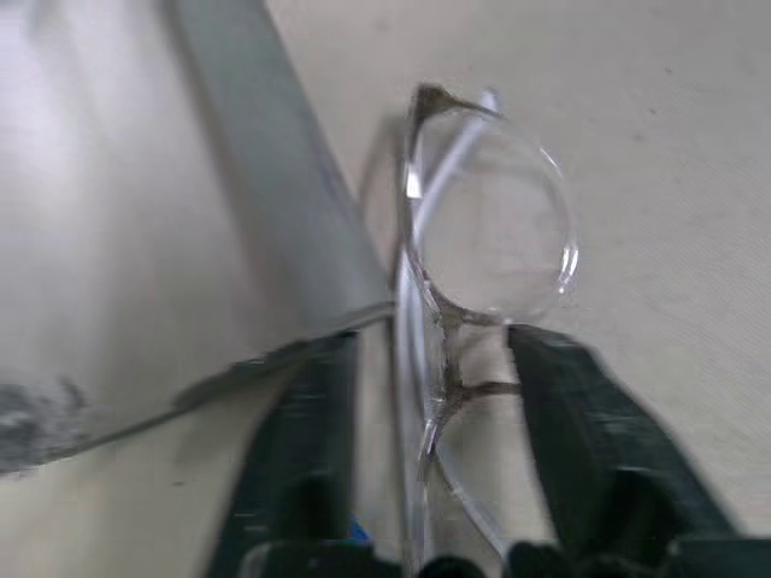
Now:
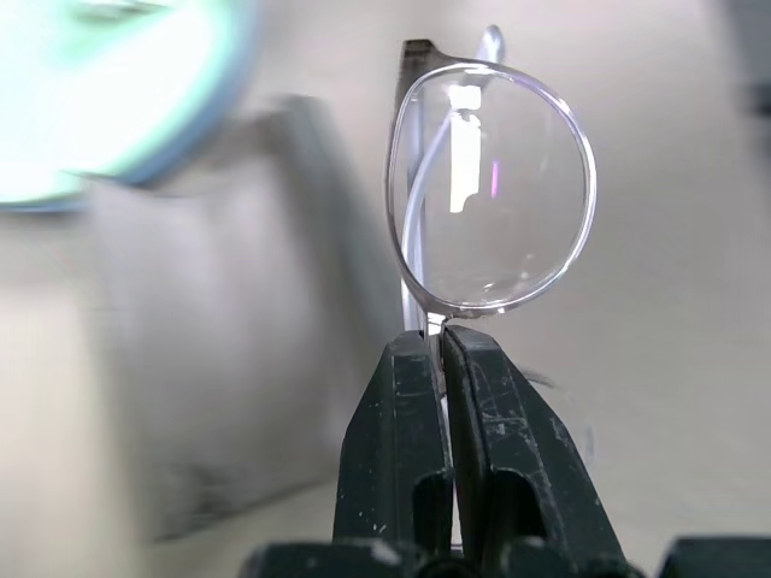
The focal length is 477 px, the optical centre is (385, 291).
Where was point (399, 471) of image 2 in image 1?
on the gripper
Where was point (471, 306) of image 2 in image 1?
moved
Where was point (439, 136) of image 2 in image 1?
moved
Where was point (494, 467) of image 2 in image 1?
on the gripper
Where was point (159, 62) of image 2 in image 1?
out of view
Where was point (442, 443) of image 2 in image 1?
on the gripper
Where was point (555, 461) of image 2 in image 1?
on the gripper
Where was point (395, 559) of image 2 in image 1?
on the gripper
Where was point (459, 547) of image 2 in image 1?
on the gripper
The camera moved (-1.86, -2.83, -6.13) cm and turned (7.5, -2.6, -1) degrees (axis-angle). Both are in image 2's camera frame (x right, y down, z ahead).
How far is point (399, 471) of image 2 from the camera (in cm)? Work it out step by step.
In image 1: it moves with the camera, so can't triangulate
Estimated depth: about 6.1 cm
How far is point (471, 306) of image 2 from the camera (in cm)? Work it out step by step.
In image 1: it moved, so can't triangulate
Estimated depth: about 11.4 cm
